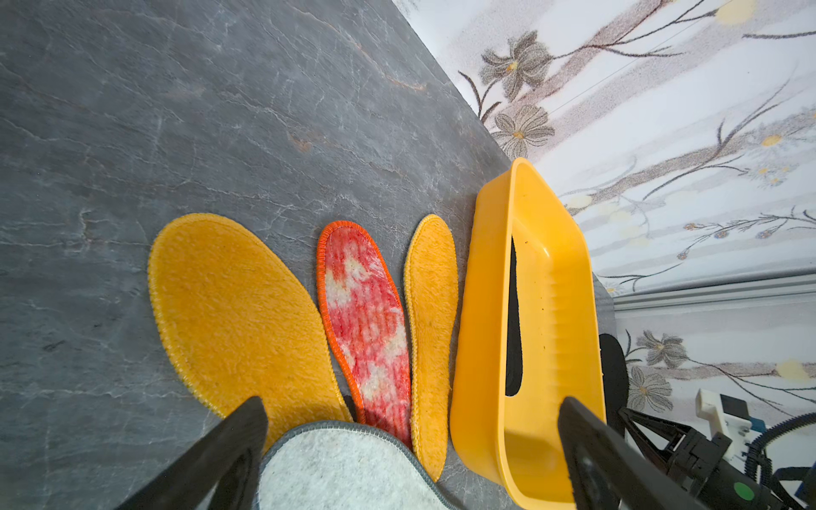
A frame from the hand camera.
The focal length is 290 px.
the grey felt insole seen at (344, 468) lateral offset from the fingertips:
2 inches to the left.
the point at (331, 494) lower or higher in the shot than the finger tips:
Lower.
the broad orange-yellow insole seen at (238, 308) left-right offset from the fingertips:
4 inches to the left.
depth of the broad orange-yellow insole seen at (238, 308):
7 inches.
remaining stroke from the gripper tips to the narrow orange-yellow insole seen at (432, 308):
7 inches.
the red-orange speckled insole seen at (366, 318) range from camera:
9 inches.
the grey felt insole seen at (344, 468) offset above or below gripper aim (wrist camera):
4 inches down.
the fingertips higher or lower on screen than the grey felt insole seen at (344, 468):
Higher.
